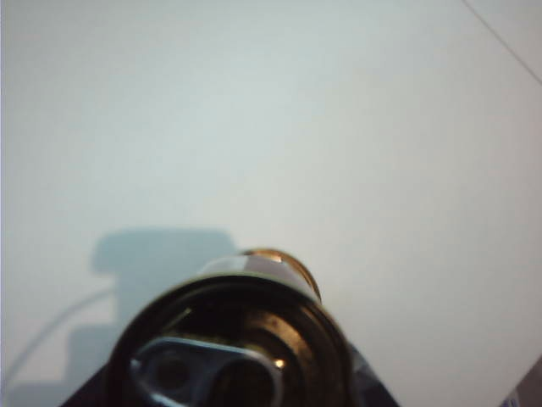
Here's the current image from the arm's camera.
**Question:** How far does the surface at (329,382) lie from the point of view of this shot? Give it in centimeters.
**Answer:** Approximately 8.6 centimeters

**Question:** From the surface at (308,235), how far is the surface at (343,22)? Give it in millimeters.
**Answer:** Approximately 179 millimeters

